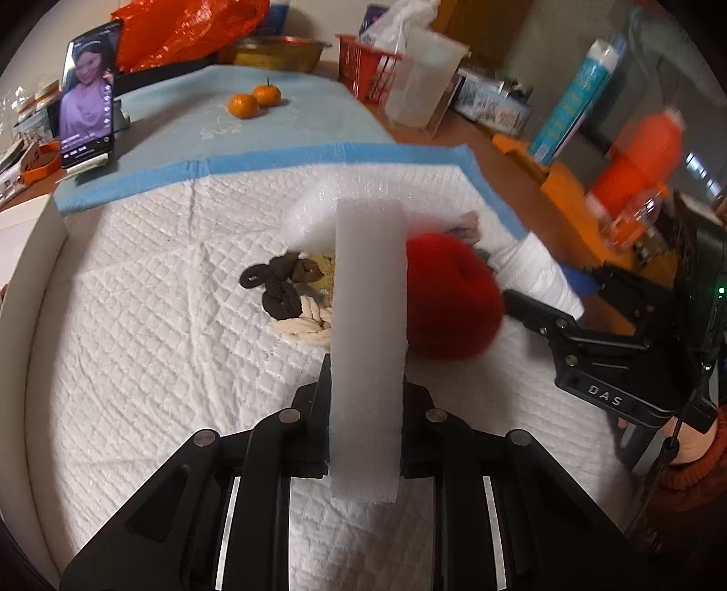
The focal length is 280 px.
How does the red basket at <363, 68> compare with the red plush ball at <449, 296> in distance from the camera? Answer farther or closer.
farther
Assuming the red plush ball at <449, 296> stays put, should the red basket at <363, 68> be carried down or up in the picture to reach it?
down
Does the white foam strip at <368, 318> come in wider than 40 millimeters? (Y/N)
N
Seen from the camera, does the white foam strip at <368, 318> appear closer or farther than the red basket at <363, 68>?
closer
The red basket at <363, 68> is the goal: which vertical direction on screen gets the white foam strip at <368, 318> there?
up
